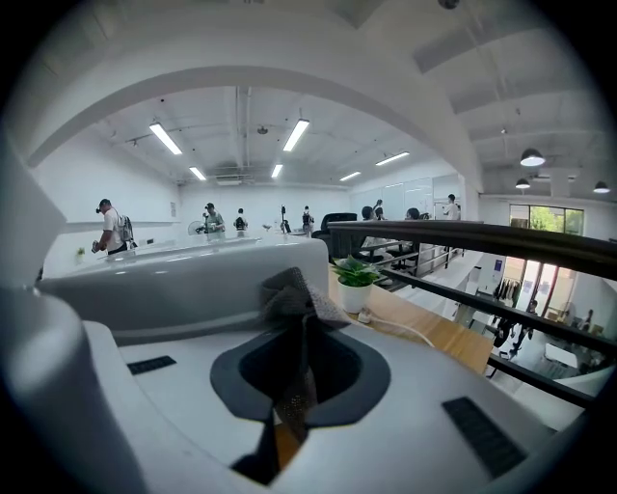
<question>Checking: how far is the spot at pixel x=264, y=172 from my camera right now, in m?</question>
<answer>4.95</answer>
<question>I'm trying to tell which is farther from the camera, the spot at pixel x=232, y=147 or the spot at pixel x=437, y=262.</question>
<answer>spot at pixel x=232, y=147</answer>
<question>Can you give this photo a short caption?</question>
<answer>A fisheye view of a bright white workspace with several people in the background and a dark railing on the right.</answer>
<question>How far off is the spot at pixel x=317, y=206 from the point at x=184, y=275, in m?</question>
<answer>5.54</answer>
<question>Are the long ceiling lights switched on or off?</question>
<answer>They are switched on.</answer>
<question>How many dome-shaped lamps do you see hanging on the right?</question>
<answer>Three</answer>
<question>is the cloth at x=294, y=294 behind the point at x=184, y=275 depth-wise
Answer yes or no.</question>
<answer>yes</answer>
